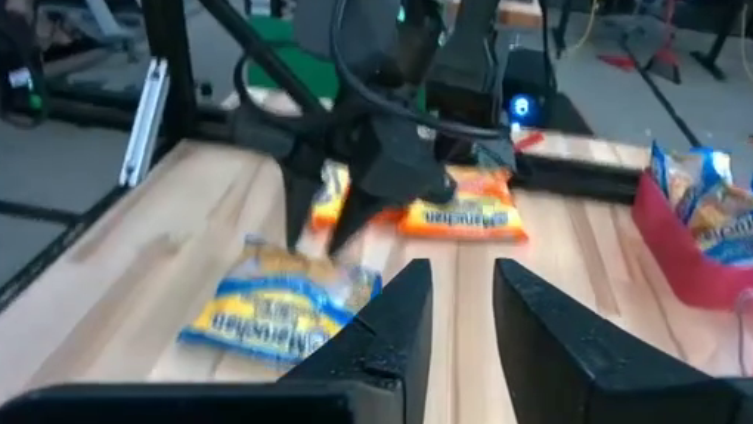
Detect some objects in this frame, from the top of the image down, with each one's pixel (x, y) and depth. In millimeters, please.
- yellow blue ramen packet: [713, 170]; 492 mm
- yellow blue ramen packet: [676, 176]; 539 mm
- yellow blue ramen packet: [278, 306]; 387 mm

